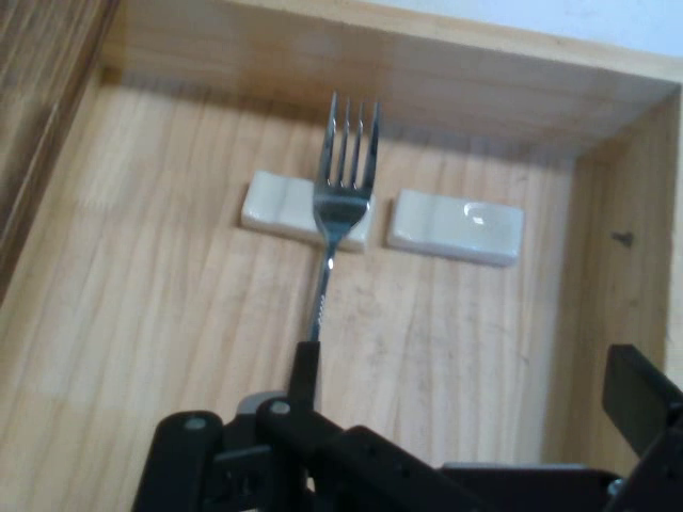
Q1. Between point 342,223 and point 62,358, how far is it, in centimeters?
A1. ~17.1cm

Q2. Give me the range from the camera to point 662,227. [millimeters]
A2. ~307mm

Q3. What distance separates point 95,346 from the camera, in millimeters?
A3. ~361mm

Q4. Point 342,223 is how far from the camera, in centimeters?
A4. ~36.5cm

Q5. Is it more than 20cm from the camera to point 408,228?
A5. yes

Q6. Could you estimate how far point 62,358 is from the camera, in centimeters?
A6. ~35.8cm

